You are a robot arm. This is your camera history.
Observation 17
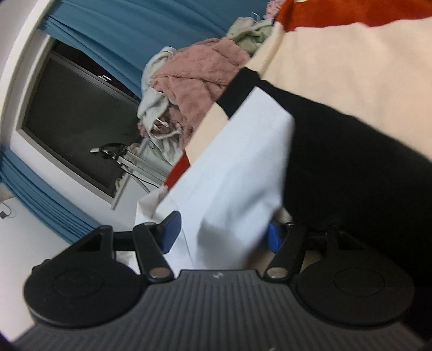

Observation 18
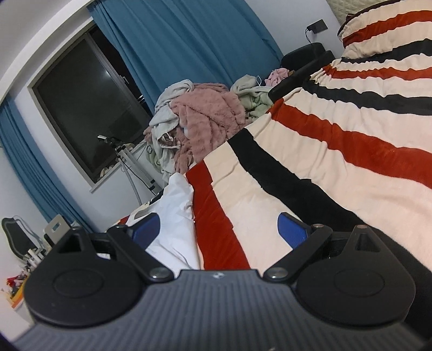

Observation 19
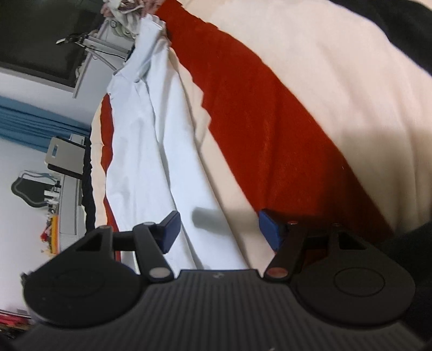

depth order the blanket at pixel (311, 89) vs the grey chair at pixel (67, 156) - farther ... The grey chair.
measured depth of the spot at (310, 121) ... 13.4 centimetres.
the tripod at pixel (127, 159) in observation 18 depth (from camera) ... 150.4 centimetres.
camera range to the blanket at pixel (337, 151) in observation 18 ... 37.2 centimetres.
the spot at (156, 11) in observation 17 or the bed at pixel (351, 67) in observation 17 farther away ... The spot at (156, 11) in observation 17.
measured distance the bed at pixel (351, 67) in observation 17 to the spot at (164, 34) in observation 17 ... 153.5 centimetres.
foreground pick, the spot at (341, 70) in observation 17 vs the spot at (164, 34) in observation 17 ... The spot at (341, 70) in observation 17.
